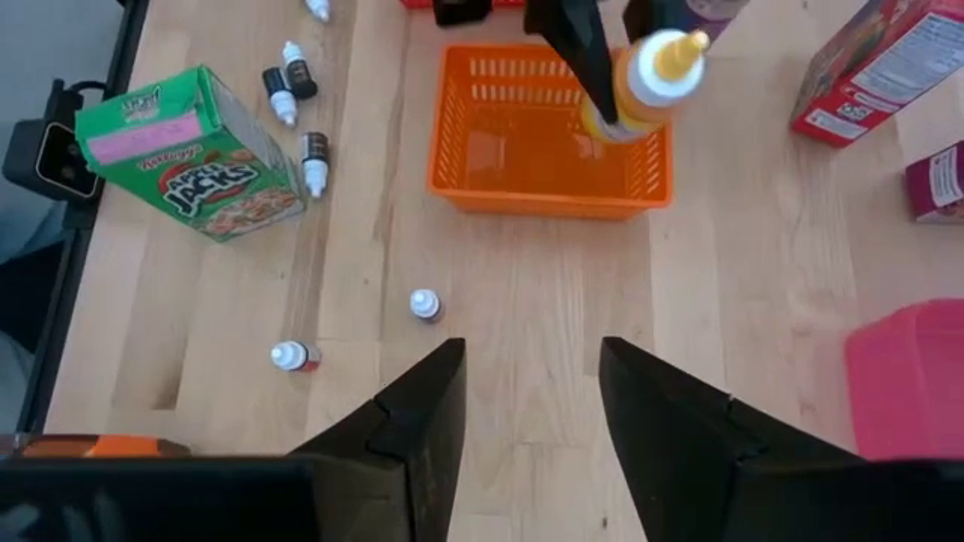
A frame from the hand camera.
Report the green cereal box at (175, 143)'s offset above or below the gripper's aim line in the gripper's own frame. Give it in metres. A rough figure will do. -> 0.03 m up.
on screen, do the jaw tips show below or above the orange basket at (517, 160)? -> Below.
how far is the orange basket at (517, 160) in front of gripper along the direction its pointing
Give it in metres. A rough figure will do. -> 0.28 m.
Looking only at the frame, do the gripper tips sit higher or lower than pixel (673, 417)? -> Higher.
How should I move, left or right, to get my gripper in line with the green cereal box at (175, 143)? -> Left.
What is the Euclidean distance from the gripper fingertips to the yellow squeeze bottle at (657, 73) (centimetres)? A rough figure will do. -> 15 cm.
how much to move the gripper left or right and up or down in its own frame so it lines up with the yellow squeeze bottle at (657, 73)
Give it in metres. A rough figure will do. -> 0.06 m right, 0.06 m up.
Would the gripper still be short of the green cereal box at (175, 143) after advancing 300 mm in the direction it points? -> No.
